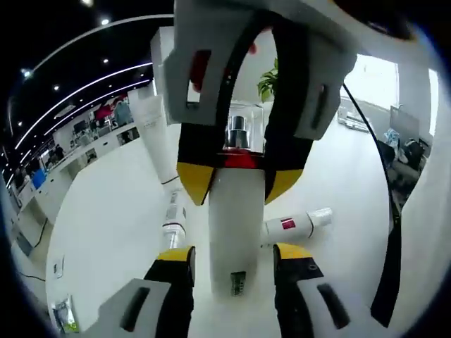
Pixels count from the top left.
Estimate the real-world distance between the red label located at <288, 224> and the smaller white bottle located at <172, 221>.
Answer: 148 millimeters
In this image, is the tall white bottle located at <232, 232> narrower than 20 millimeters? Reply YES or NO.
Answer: NO
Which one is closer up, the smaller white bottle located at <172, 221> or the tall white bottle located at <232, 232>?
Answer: the tall white bottle
